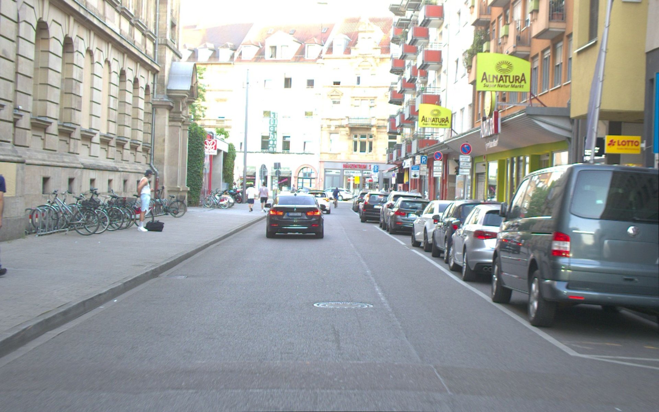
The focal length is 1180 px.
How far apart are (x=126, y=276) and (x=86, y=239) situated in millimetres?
10305

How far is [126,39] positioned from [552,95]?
15406 mm

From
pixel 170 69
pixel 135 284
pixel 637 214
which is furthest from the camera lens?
pixel 170 69

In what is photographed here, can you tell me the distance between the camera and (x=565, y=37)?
38.2 meters

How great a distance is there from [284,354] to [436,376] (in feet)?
5.63

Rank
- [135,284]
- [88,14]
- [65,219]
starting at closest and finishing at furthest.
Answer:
[135,284], [65,219], [88,14]

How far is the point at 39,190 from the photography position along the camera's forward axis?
1207 inches

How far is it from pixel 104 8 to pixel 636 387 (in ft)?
106

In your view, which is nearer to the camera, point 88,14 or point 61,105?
point 61,105

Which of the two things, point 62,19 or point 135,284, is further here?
point 62,19

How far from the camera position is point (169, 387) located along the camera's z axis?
904cm

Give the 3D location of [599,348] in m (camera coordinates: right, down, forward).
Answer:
(2.91, 1.56, 12.59)

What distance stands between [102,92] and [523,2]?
18.0 metres

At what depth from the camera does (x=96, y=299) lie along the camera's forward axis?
1497cm

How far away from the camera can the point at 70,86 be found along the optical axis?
115ft

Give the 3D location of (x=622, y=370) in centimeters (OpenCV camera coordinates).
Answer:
(277, 157, 1107)

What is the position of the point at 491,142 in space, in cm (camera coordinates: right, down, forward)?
(680, -244, 4870)

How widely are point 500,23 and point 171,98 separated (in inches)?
614

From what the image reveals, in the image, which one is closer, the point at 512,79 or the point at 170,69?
the point at 512,79

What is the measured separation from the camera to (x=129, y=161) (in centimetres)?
4578

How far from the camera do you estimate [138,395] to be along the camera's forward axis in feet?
28.7

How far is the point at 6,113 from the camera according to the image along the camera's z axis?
25.8 meters

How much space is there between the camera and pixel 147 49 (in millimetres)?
47569
